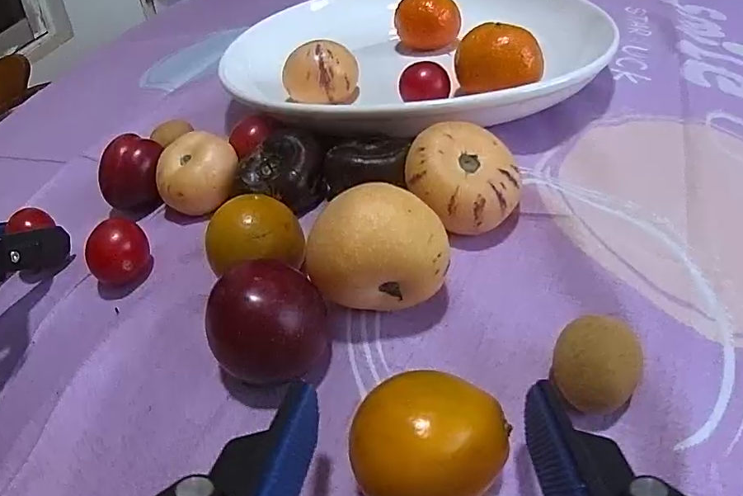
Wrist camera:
Q: Before I do anything, I need to know how wide the small tan round fruit at pixel (378, 251) is.
(A) 14 millimetres (B) 25 millimetres (C) 46 millimetres
A: C
Q: From where the camera stands, is the small tan round fruit at pixel (378, 251) or the small red tomato at pixel (118, 251) closer?
(A) the small red tomato (B) the small tan round fruit
A: B
Q: What's the camera depth reading for the white oval dish?
(A) 151 millimetres (B) 312 millimetres (C) 646 millimetres
A: B
